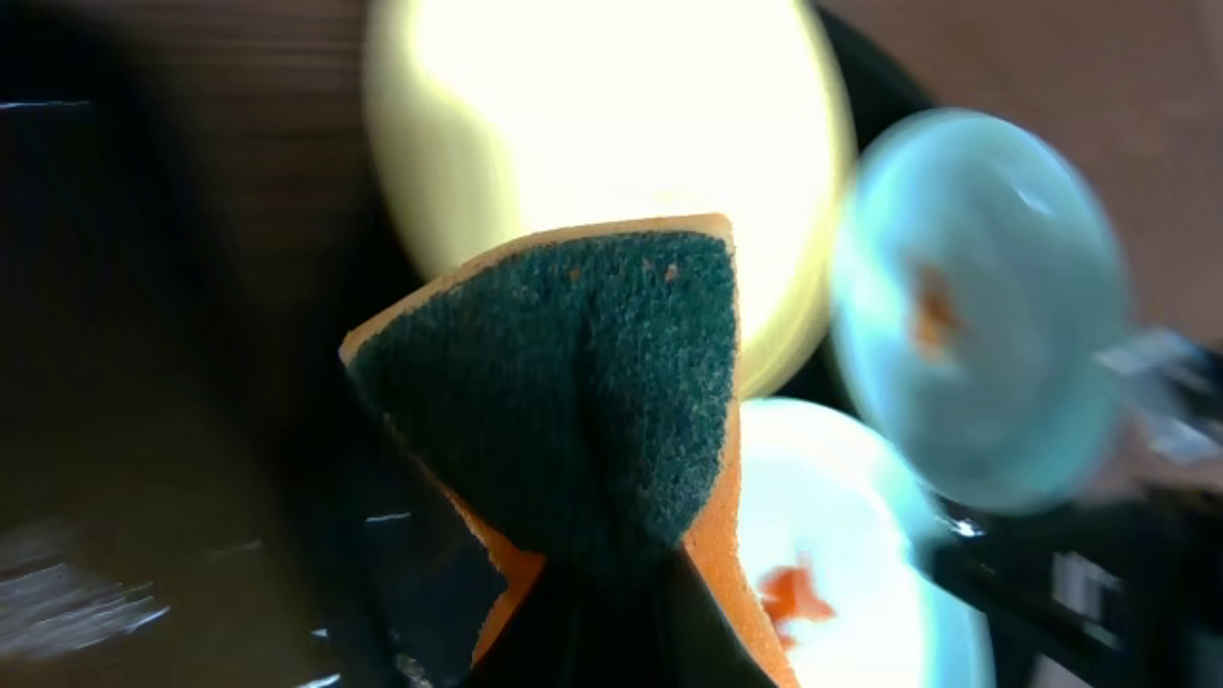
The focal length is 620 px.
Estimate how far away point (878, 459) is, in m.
0.257
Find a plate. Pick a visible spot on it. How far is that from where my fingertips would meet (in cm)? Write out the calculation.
Where the fingertips would meet: at (611, 565), depth ≈ 9.5 cm
Plate: at (983, 287), depth ≈ 32.6 cm
Forward = object depth - fingertip depth = 32.6 - 9.5 = 23.1 cm
Right of the fingertips ≈ 19.4 cm
Down from the fingertips ≈ -6.4 cm
Total distance = √(forward² + right² + down²) = √(23.1² + 19.4² + (-6.4)²) = 30.8 cm
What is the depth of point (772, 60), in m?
0.264
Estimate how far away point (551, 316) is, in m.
0.076
